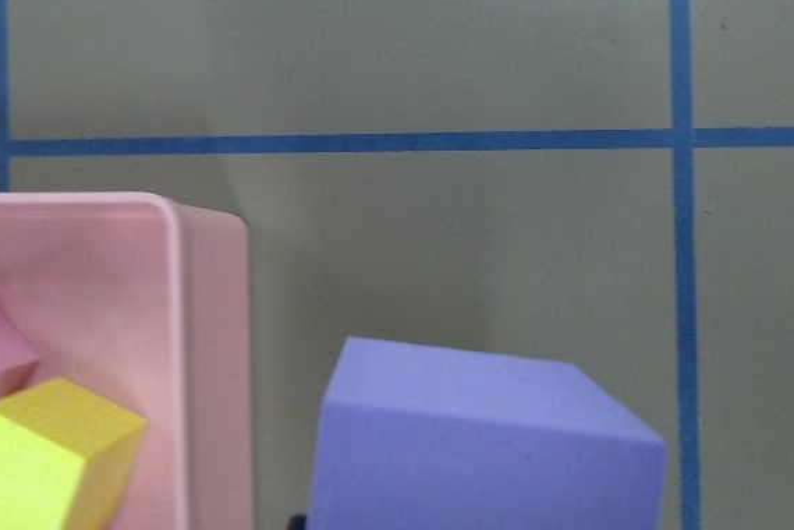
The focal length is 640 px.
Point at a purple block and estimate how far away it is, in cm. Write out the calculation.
Pixel: (440, 438)
Edge pixels: (319, 432), (664, 470)
Size in the image = √((664 − 319)² + (470 − 432)²) = 347 px
Physical size ≈ 7.0 cm
Depth = focal length × physical size / size in the image = 640 × 7.0 / 347 = 12.9 cm
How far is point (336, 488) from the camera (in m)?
0.126
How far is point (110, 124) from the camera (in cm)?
40.4
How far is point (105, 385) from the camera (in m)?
0.386
